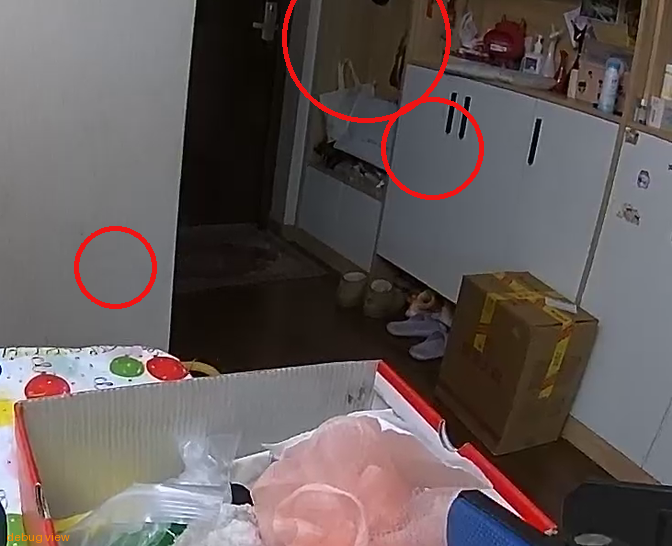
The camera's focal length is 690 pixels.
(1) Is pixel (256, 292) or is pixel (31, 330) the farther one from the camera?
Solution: pixel (256, 292)
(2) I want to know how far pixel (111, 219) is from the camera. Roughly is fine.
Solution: about 4ft
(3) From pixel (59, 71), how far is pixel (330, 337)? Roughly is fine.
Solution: about 5ft
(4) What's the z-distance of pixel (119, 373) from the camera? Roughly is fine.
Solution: about 2ft
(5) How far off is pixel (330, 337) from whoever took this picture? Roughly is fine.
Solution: about 8ft
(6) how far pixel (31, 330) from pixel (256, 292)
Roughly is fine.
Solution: about 4ft
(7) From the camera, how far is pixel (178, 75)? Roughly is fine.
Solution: about 4ft
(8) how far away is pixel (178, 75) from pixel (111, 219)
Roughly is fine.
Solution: about 1ft
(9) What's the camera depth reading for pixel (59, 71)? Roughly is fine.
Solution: about 4ft
